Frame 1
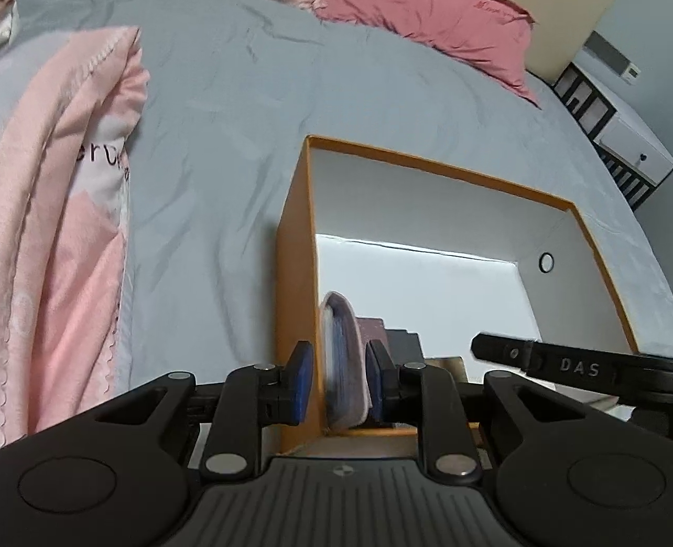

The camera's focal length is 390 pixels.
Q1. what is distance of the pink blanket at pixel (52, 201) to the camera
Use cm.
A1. 20.8 centimeters

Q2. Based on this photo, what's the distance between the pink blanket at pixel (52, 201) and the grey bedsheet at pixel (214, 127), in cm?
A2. 26.5 centimeters

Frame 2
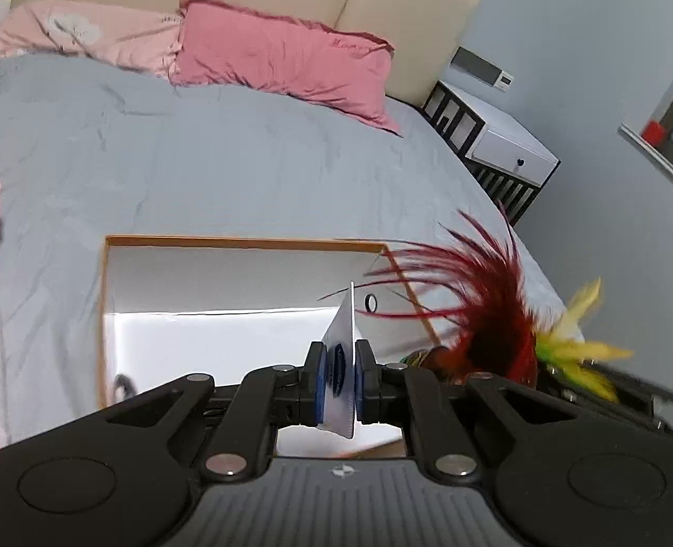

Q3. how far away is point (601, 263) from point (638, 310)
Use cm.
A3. 25.0 centimeters

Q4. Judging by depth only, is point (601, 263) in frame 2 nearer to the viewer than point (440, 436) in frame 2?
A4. no

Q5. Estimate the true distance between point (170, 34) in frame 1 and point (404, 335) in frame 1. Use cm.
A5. 62.7 centimeters

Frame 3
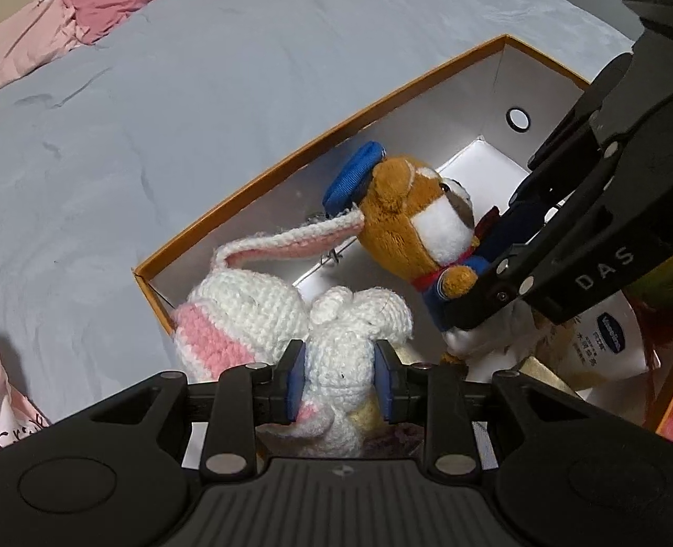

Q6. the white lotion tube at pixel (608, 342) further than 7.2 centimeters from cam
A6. yes

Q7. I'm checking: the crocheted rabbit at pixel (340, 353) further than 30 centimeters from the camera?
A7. no

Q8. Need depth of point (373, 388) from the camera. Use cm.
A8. 14.5 centimeters

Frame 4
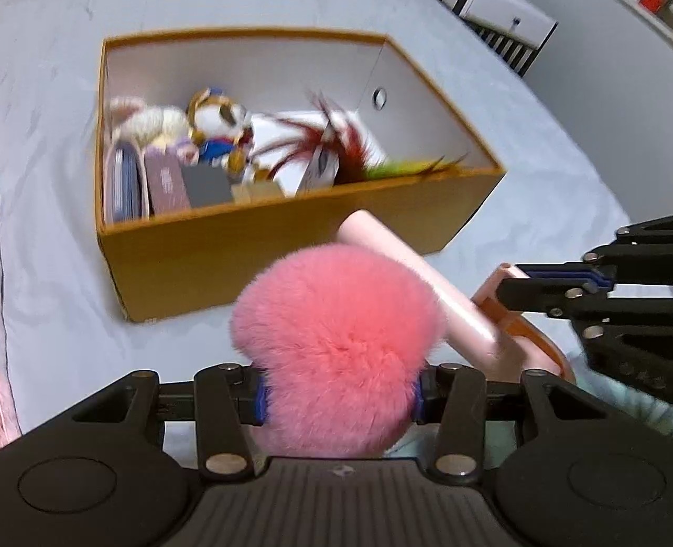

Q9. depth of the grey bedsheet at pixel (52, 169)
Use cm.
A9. 29.9 centimeters

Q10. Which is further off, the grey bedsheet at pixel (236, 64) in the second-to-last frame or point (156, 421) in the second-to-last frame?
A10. the grey bedsheet at pixel (236, 64) in the second-to-last frame

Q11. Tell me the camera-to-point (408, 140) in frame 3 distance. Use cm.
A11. 25.3 centimeters

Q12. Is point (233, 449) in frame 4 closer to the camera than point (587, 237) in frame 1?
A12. yes

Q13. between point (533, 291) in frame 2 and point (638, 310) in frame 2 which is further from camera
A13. point (638, 310) in frame 2

